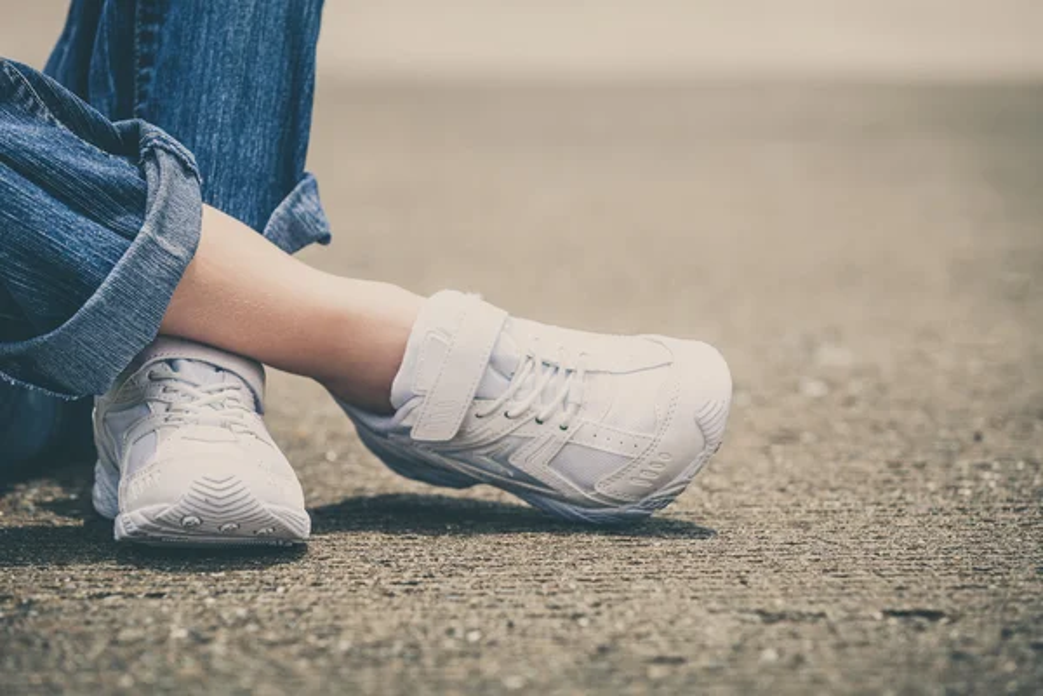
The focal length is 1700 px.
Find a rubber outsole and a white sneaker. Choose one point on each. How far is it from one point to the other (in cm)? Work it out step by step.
Rubber outsole: pixel (546, 501), depth: about 91.8 cm
White sneaker: pixel (550, 413), depth: about 89.5 cm
Offset in the image plane: about 4.9 cm
Depth offset = 91.8 - 89.5 = 2.3 cm
Total distance = sqrt(offset in the image plane^2 + depth offset^2) = sqrt(4.9^2 + 2.3^2) = 5.4 cm
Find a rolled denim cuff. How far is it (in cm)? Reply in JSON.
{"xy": [299, 218], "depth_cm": 94.4}
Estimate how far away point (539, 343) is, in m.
0.906
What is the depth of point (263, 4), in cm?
95.0
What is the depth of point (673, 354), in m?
0.910
